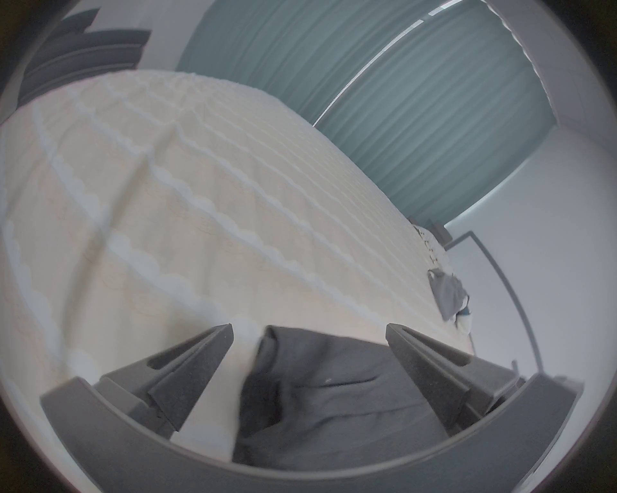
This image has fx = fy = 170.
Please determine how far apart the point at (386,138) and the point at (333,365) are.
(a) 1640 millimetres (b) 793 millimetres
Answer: a
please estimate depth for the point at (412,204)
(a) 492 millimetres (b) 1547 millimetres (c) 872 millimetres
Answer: b
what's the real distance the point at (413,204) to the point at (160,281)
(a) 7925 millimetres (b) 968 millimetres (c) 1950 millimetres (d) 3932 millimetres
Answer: c
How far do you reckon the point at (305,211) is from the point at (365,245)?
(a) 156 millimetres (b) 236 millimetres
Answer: a
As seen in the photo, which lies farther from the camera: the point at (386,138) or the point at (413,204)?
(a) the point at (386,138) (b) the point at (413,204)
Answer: b
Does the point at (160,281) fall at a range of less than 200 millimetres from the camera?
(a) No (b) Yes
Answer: b
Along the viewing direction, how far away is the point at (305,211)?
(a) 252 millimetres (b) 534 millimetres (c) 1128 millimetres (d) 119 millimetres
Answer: a
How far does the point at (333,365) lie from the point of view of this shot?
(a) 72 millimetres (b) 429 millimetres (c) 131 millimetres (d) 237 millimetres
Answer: c
